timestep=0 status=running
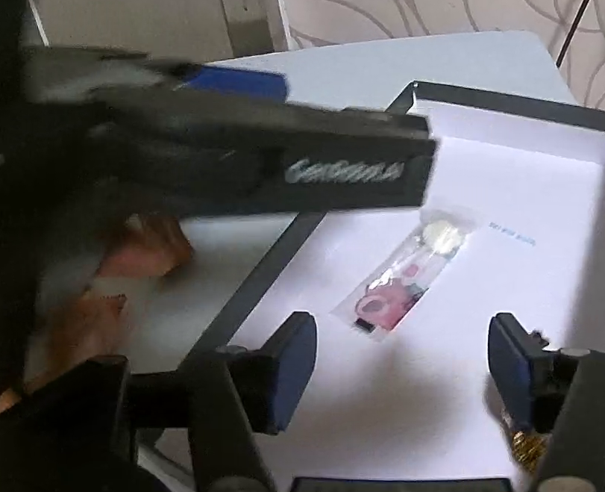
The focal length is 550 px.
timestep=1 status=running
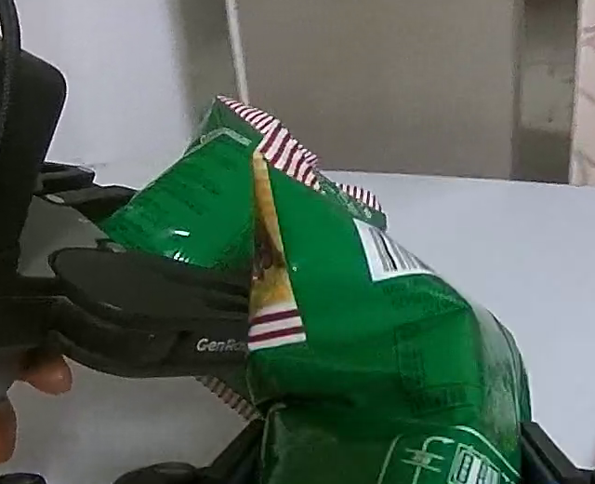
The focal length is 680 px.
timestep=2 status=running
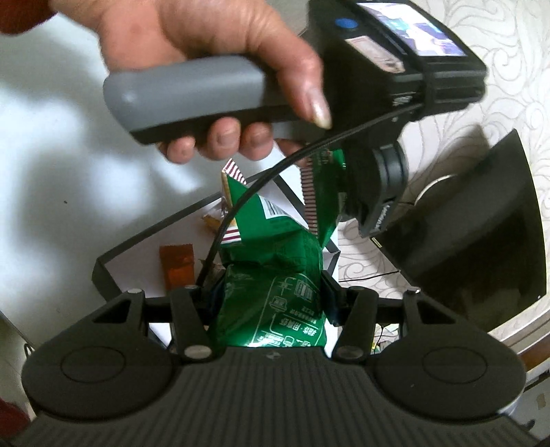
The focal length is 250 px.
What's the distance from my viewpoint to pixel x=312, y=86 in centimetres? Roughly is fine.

11 cm.

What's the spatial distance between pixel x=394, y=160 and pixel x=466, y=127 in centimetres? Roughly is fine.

67 cm.

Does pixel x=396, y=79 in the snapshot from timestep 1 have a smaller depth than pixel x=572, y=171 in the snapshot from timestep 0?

No.

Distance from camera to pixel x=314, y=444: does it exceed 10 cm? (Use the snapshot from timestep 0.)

Yes.

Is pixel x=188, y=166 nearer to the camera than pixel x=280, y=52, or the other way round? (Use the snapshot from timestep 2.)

Pixel x=280, y=52.

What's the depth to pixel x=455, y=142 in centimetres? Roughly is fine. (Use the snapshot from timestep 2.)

59 cm.

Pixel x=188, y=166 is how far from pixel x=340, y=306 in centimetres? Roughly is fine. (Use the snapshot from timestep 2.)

32 cm.

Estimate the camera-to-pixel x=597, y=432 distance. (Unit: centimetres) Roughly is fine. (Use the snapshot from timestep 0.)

6 cm.

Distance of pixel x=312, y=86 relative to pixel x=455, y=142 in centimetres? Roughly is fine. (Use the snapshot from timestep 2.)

71 cm.

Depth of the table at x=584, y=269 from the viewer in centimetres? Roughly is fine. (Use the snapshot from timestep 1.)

49 cm.

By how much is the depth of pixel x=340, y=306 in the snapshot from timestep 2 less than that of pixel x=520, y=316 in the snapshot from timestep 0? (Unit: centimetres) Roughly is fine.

17 cm.

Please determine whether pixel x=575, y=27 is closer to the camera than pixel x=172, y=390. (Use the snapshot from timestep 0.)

No.

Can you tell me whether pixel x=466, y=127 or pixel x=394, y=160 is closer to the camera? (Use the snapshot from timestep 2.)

Pixel x=394, y=160.

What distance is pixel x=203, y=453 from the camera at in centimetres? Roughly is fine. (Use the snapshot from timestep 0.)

7 cm.

